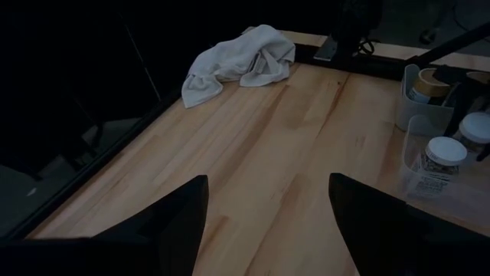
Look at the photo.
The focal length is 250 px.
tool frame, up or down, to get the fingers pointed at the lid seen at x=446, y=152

down

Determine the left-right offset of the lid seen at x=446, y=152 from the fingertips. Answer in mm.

269 to the right

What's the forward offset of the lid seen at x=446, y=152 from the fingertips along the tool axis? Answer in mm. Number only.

221

